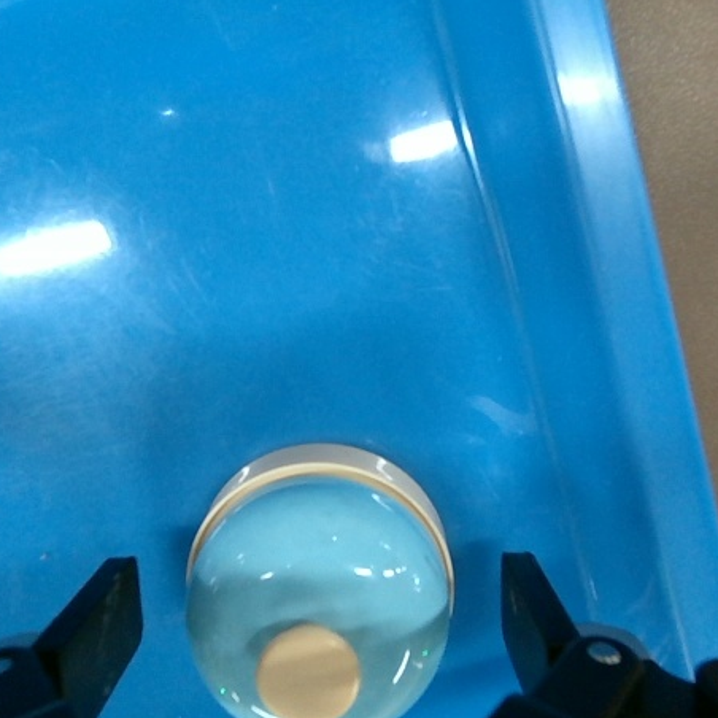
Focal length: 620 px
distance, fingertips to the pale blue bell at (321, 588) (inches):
1.7
